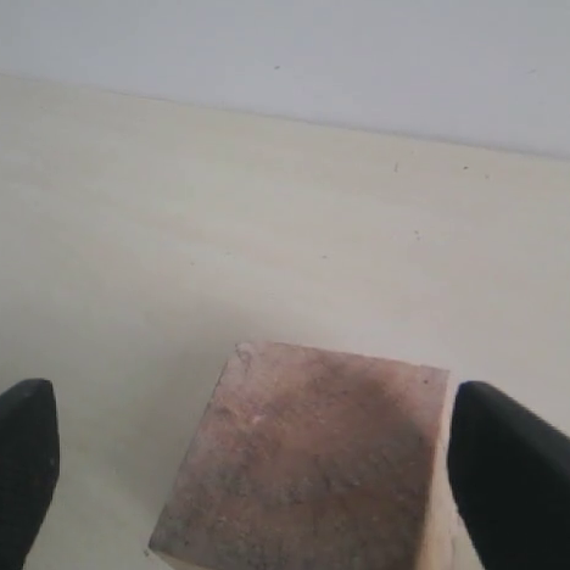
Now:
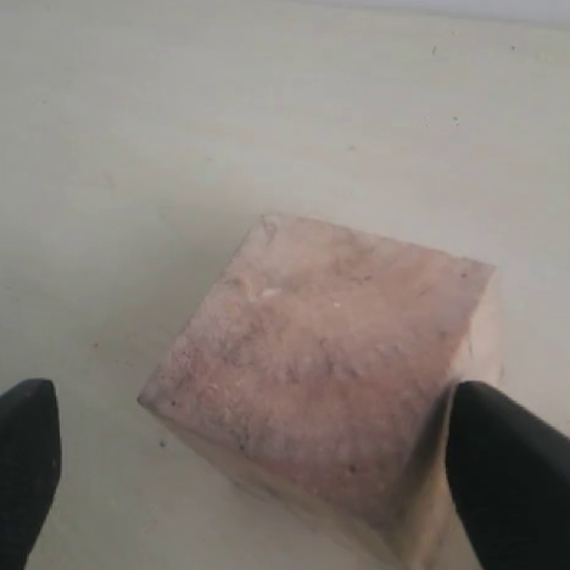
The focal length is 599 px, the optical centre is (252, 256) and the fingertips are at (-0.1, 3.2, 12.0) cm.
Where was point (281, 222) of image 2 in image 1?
[255, 349]
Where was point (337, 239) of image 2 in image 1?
[310, 359]
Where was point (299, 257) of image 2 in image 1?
[277, 381]
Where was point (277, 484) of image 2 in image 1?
out of view
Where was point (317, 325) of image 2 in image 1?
[308, 444]
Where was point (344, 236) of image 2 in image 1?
[315, 357]
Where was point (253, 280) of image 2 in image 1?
[240, 408]
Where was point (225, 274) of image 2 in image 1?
[213, 405]
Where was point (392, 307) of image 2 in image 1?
[372, 417]
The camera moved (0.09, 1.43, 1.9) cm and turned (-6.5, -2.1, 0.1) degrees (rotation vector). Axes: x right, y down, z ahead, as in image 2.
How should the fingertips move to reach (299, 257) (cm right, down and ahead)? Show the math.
Same point in image 1: (277, 381)
Lens distortion: small
With the camera's turn undone = (277, 381) rotated by (6.5, 2.1, -0.1) degrees = (299, 312)
Shift in y = 312 - 257 = 55 px
Pixels from centre = 312 - 256 = 56 px
Depth = (focal length · move down - pixels from centre · move ahead) / shift = (599 · 1.43 - 56 · 1.9) / 55 = (856.57 - 106.4) / 55 = 750.17 / 55 = 13.6 cm
Right of the camera = (x - centre x) · depth / focal length = (299 - 252) · 13.6 / 599 = 1.1 cm
Down from the camera = (y - centre y) · depth / focal length = (257 - 256) · 13.6 / 599 = 0.0 cm
From the fingertips = (right, down, depth) - fingertips = (1.1, 0.0, 13.6) - (-0.1, 3.2, 12.0) = (1.2, -3.2, 1.6) cm
Between the fingers? no
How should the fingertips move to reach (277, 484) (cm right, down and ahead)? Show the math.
Same point in image 1: out of view, so can't triangulate
Depth ≈ 12.4 cm
Right of the camera = (x - centre x) · depth / focal length = (277 - 252) · 12.4 / 599 = 0.5 cm
Down from the camera = (y - centre y) · depth / focal length = (484 - 256) · 12.4 / 599 = 4.7 cm
From the fingertips = (right, down, depth) - fingertips = (0.5, 4.7, 12.4) - (-0.1, 3.2, 12.0) = (0.6, 1.5, 0.4) cm
Between the fingers? maybe
